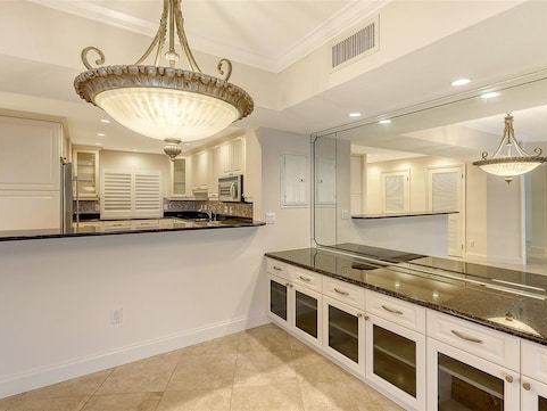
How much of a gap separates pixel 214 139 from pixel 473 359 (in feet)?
12.8

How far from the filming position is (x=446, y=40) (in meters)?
1.43

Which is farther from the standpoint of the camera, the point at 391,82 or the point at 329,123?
the point at 329,123

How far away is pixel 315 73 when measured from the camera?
7.25 ft

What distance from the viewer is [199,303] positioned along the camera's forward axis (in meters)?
3.03

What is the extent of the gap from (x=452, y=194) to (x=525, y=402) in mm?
1380

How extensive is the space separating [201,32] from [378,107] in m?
1.48

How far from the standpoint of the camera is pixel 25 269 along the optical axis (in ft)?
7.63

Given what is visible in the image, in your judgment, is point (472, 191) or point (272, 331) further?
point (272, 331)

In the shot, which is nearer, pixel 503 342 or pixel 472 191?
pixel 503 342

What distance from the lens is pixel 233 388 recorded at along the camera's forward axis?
2.26 meters

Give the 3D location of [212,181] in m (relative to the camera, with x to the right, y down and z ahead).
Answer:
(-0.93, -0.37, 4.68)

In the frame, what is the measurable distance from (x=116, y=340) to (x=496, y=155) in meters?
3.27

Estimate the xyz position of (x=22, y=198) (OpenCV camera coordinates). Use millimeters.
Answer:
(-2685, -73, 3354)

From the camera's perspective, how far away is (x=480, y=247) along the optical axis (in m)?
2.15

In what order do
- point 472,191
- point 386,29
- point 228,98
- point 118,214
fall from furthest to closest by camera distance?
1. point 118,214
2. point 472,191
3. point 386,29
4. point 228,98

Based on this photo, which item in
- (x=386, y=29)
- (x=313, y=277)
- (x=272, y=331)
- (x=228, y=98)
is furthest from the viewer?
(x=272, y=331)

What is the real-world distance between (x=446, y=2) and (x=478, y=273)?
5.62 ft

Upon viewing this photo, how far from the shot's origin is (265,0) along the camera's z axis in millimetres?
1771

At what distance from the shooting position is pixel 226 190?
4016 mm

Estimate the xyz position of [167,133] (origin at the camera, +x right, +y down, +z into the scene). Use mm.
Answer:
(-461, -314, 1345)

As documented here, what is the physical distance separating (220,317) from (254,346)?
487 millimetres

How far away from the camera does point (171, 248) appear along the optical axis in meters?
2.90
